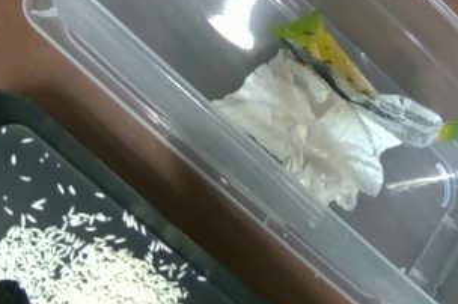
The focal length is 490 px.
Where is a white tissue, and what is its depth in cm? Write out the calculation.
Pixel: (314, 130)
Edge pixels: (251, 74), (380, 189)
Apparent size = √((380 - 251)² + (189 - 74)²) = 173 px
True size ≈ 10.6 cm
Distance from the camera = focal length · true size / apparent size = 490 · 10.6 / 173 = 30.0 cm
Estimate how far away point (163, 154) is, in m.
0.310
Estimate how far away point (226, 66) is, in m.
0.332
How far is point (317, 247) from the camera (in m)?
0.315
